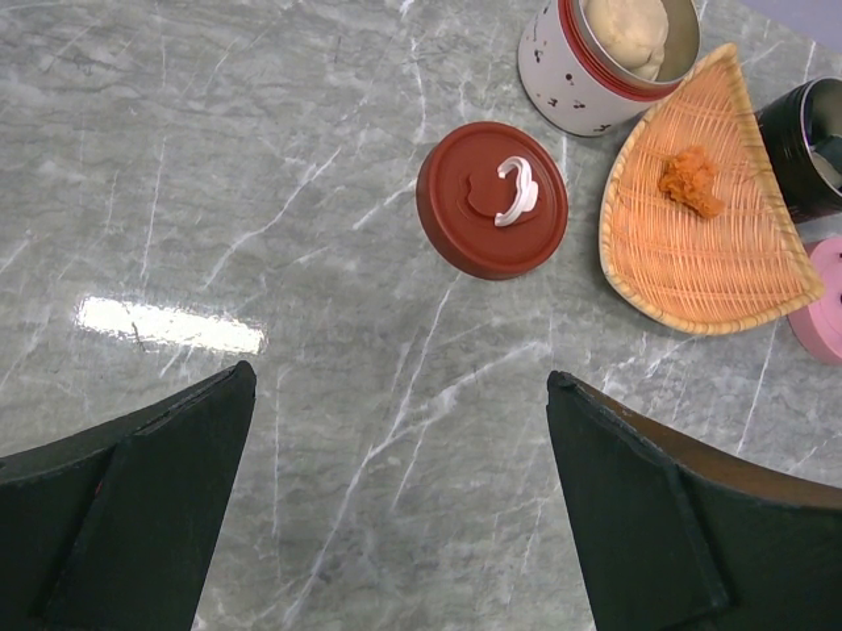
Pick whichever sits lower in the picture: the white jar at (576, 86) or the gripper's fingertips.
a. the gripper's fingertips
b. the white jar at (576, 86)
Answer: a
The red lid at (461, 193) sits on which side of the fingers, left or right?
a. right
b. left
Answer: a
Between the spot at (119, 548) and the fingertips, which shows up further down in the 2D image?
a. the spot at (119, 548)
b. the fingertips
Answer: a
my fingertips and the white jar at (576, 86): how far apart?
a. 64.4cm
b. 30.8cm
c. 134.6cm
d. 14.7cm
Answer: b
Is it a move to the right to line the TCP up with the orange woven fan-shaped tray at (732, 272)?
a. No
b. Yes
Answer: b
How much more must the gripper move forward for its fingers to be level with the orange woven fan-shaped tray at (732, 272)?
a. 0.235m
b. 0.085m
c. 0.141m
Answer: a
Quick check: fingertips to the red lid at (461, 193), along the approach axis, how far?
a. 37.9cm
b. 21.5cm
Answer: b
